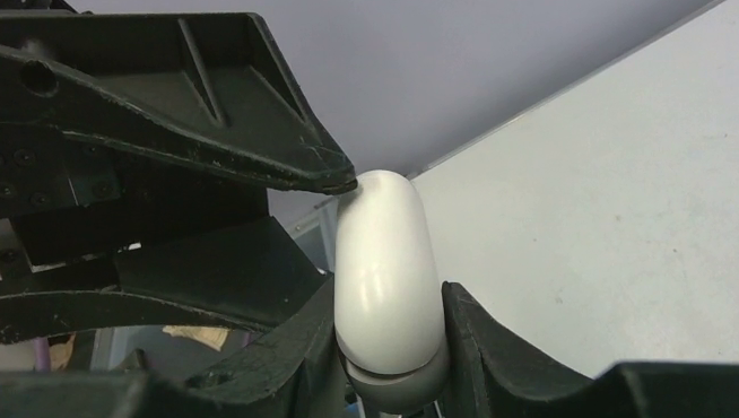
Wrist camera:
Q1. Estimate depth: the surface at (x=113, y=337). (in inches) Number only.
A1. 36

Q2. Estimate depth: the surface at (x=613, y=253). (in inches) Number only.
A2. 21

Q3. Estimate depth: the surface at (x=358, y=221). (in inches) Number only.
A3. 5

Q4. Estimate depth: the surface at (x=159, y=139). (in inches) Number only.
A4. 5

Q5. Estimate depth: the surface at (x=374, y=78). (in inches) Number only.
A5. 27

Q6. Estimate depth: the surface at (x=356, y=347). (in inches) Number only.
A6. 4

